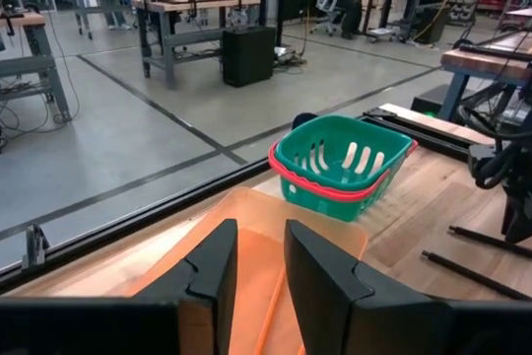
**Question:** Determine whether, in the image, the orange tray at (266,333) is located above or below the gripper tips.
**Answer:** In the image, the orange tray at (266,333) is below the gripper tips.

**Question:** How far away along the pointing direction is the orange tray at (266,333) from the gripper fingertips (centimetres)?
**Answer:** 17 cm ahead.

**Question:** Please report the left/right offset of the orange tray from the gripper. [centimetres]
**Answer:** Probably 2 cm right.

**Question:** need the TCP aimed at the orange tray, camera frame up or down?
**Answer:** It has to go down to point at the orange tray.

